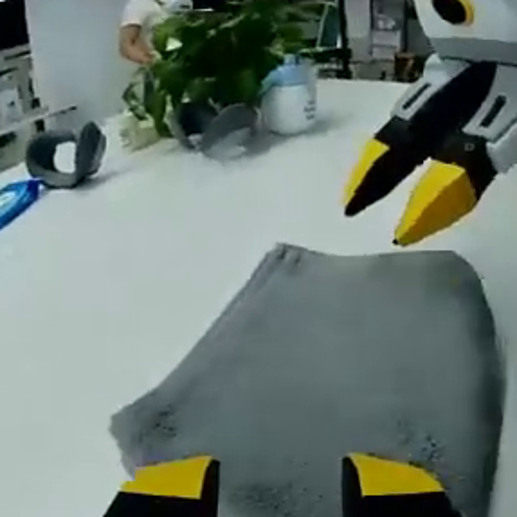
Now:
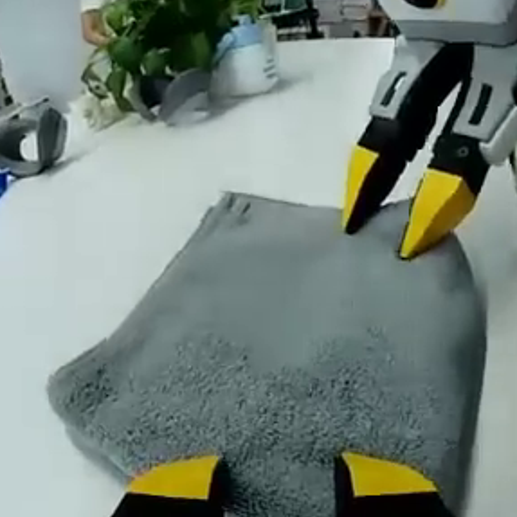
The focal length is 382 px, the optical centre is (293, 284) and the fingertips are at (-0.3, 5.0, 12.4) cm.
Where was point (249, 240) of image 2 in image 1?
[301, 288]
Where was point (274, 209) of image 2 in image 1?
[323, 261]
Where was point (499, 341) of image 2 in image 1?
out of view
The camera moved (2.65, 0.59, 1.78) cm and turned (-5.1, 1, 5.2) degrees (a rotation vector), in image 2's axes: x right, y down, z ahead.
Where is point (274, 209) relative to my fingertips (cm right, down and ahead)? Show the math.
In image 1: (323, 261)
Lens distortion: small
Without the rotation = (323, 261) rotated by (5.1, -1, -5.2) degrees = (313, 224)
Shift in x = 313 - 274 = 39 px
Pixels from centre = 313 - 293 = 20 px
Depth = (focal length * move right - pixels from centre * move ahead) / shift = (382 * 2.65 - 20 * 1.78) / 39 = (1012.3 - 35.6) / 39 = 976.7 / 39 = 25.0 cm
Right of the camera = (x - centre x) * depth / focal length = (274 - 293) * 25.0 / 382 = -1.2 cm
Down from the camera = (y - centre y) * depth / focal length = (209 - 284) * 25.0 / 382 = -4.9 cm
From the fingertips = (right, down, depth) - fingertips = (-1.2, -4.9, 25.0) - (-0.3, 5.0, 12.4) = (-0.9, -9.9, 12.6) cm
If I closed now, would that point be between the fingertips? no
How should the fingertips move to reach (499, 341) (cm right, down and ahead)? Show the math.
In image 1: out of view, so can't triangulate
Depth by eye ≈ 18.3 cm
Right of the camera ≈ 11.1 cm
Down from the camera ≈ 3.1 cm
From the fingertips = (right, down, depth) - fingertips = (11.1, 3.1, 18.3) - (-0.3, 5.0, 12.4) = (11.4, -1.9, 5.9) cm
If I closed now, would that point be between the fingertips? no
